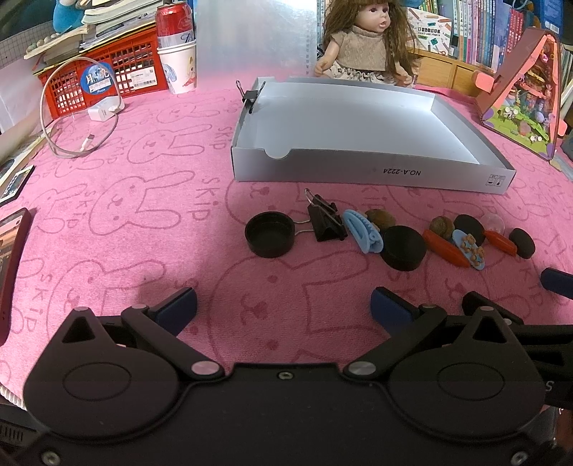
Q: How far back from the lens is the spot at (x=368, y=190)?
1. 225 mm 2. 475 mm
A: 1
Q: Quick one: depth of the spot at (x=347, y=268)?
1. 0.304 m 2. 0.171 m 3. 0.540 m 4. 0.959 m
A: 2
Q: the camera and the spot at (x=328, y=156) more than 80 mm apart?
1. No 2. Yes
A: 2
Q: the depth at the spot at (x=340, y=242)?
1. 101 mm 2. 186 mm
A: 2
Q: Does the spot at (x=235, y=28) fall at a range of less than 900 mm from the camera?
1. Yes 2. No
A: 1
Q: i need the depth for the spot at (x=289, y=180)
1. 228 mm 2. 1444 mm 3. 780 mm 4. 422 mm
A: 1
